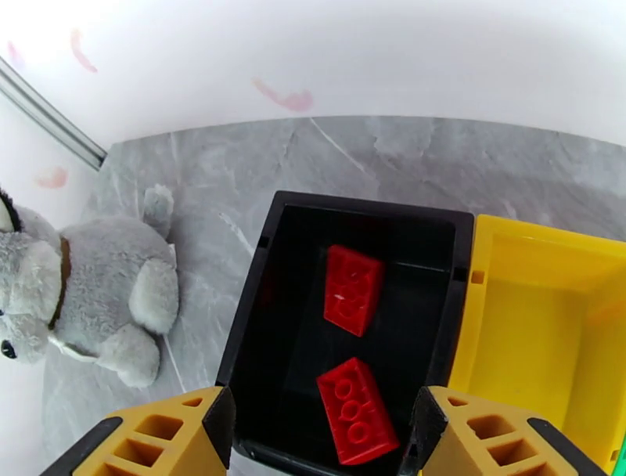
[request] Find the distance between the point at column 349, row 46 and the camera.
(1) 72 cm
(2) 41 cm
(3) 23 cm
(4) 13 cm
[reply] 3
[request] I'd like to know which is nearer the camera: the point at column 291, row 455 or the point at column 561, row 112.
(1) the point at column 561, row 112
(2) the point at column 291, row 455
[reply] 2
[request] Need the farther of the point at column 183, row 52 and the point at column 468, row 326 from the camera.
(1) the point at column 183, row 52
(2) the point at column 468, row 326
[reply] 1
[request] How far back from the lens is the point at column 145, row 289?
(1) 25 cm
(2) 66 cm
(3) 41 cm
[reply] 1
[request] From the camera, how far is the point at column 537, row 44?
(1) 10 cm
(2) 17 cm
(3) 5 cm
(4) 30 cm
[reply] 2
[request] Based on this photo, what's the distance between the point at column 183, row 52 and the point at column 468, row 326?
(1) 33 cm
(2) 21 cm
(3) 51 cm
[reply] 1
